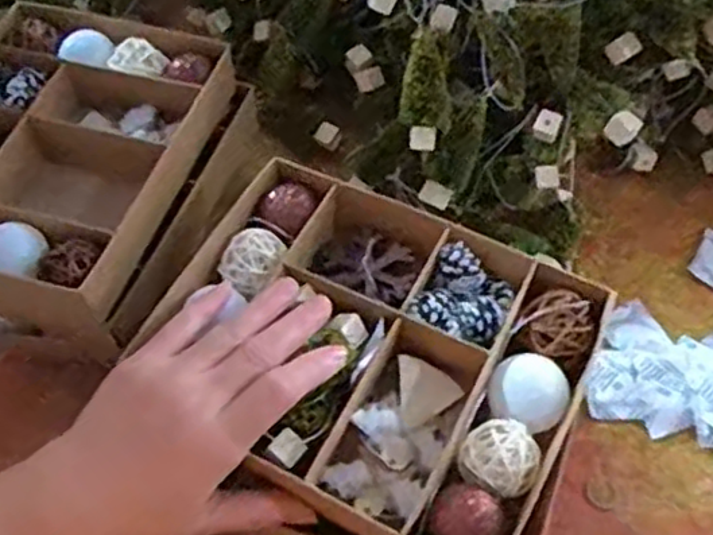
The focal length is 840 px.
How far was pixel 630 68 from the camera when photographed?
0.566 meters

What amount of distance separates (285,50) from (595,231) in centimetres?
26.9

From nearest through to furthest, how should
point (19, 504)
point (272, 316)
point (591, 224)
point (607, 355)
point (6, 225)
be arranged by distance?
point (19, 504) → point (272, 316) → point (6, 225) → point (607, 355) → point (591, 224)

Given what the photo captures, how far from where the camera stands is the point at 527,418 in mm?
410

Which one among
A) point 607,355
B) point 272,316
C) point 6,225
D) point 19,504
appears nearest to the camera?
point 19,504

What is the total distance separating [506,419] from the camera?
0.406 metres

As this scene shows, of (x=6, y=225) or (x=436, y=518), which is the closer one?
(x=436, y=518)

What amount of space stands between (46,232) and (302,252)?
0.494ft

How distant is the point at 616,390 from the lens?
53.5 cm

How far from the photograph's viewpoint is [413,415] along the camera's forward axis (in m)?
0.428

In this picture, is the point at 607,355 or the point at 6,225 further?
the point at 607,355

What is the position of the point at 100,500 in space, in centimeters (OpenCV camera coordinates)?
(-11.3, 10.3, 36.5)

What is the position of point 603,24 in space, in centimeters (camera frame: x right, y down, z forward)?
(16.1, -15.9, 55.5)

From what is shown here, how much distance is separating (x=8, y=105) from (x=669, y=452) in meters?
0.462

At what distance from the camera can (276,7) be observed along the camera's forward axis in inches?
24.82

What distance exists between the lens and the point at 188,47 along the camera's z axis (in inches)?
21.41

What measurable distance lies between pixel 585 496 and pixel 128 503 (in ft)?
0.905

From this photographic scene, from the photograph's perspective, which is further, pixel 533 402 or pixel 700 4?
pixel 700 4

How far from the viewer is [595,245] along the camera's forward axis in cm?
60.3

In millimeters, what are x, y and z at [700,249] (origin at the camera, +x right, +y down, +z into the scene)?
(238, -12, 594)

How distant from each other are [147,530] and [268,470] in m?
0.061

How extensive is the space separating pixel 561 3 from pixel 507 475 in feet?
1.021

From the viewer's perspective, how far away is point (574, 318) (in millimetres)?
429
